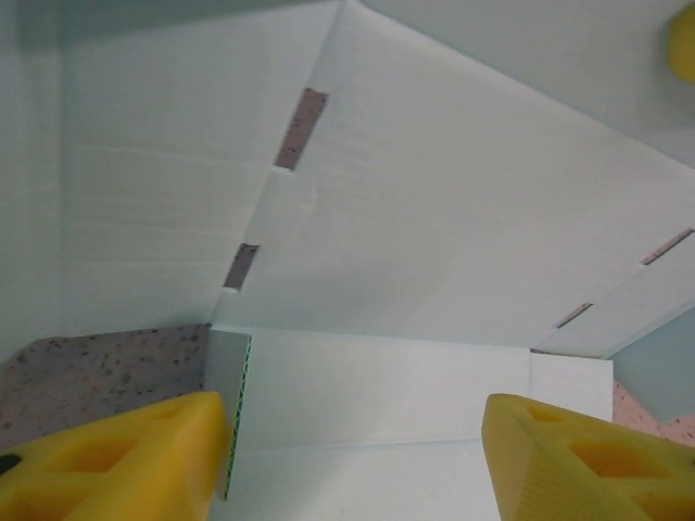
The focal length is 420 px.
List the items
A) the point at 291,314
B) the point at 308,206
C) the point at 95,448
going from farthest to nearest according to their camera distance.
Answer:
1. the point at 291,314
2. the point at 308,206
3. the point at 95,448

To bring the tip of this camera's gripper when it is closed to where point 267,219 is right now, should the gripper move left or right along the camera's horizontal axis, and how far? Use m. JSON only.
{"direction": "left", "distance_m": 0.021}

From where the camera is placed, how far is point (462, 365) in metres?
0.181

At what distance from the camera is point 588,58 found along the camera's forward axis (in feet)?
0.269

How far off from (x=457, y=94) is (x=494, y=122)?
13 mm

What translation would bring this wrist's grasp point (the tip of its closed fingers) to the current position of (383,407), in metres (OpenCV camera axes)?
(0.013, 0.023, 0.069)

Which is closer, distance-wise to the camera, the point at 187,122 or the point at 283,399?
the point at 187,122

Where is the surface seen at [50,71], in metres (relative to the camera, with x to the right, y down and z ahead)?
(-0.046, -0.029, 0.064)

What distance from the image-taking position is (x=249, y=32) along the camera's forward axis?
0.067 meters

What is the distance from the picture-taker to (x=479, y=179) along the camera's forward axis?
106 mm

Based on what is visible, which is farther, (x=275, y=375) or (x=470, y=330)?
(x=470, y=330)

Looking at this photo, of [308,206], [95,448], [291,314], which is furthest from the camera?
[291,314]

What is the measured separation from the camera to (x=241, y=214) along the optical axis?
0.100m

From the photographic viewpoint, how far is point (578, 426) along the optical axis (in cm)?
7.3

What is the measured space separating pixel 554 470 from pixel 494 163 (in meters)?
0.068

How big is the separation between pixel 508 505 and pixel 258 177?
83 mm

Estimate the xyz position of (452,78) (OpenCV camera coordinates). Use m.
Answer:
(0.020, -0.035, 0.082)

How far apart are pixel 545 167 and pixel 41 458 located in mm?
118

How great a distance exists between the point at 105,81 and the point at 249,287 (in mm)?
68

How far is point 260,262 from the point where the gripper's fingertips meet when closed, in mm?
48

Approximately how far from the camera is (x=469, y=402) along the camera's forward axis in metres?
0.180

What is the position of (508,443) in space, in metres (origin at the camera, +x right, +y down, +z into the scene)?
(0.031, 0.035, 0.080)

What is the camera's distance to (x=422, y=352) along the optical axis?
0.173m

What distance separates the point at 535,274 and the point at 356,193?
8.0 centimetres

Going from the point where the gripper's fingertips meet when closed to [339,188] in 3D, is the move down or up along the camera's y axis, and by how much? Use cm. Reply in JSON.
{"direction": "up", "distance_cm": 5.1}

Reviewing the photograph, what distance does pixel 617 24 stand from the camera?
0.077 m
